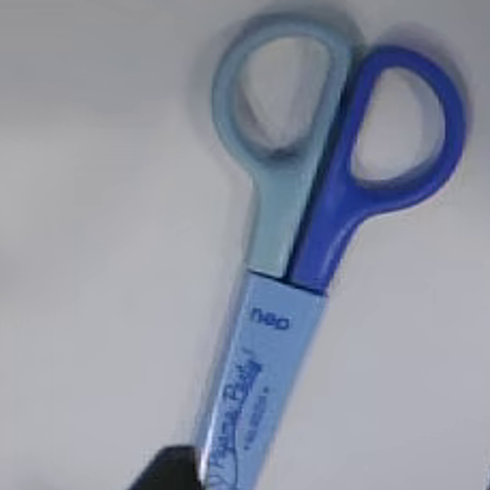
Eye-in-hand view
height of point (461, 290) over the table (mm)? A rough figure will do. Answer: 0
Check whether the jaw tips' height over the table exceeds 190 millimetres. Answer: no
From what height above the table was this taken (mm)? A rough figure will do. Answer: 219
